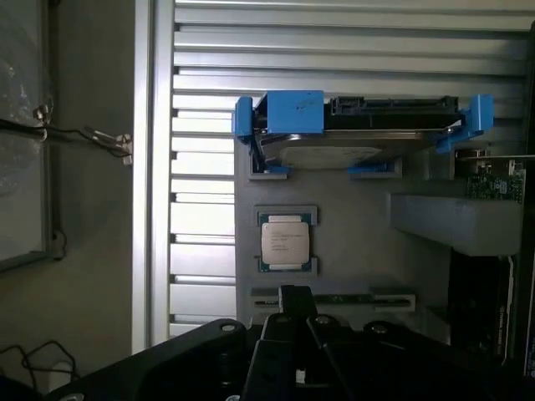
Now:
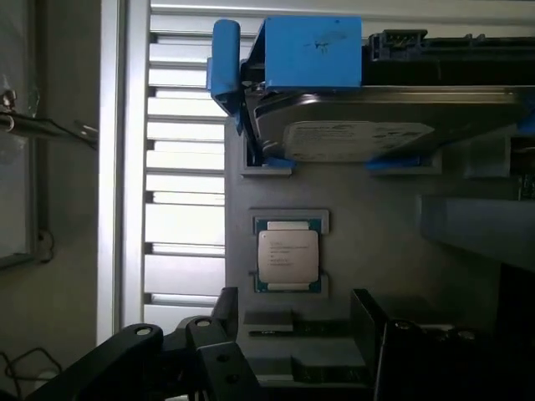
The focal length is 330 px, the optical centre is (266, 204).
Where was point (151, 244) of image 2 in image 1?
[175, 235]
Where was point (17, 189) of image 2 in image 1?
[33, 191]
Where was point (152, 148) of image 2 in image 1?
[175, 158]
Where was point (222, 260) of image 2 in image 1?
[233, 247]
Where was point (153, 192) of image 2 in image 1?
[176, 193]
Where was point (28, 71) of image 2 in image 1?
[42, 80]
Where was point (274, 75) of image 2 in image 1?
[272, 126]
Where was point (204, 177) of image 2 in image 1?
[218, 181]
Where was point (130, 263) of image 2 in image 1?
[158, 251]
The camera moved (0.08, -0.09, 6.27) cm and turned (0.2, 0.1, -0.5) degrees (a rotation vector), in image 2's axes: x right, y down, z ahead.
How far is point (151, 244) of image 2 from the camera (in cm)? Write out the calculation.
Match in image 1: (175, 235)
Lens distortion: small
With the camera's turn undone = (175, 235) rotated by (-0.2, -0.1, 0.5) degrees = (174, 235)
Shift in x = 174 - 151 = 23 px
Pixels from centre = 174 - 266 = -92 px
Depth = (focal length * move right - pixels from centre * move ahead) / shift = (330 * 0.08 - (-92) * 6.27) / 23 = (26.4 - (-576.84)) / 23 = 603.24 / 23 = 26.2 cm
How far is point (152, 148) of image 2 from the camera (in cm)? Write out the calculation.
Match in image 1: (175, 158)
Lens distortion: small
With the camera's turn undone = (175, 158) rotated by (-0.2, -0.1, 0.5) degrees = (175, 158)
Shift in x = 175 - 152 = 23 px
Pixels from centre = 175 - 266 = -91 px
Depth = (focal length * move right - pixels from centre * move ahead) / shift = (330 * 0.08 - (-91) * 6.27) / 23 = (26.4 - (-570.57)) / 23 = 596.97 / 23 = 26.0 cm
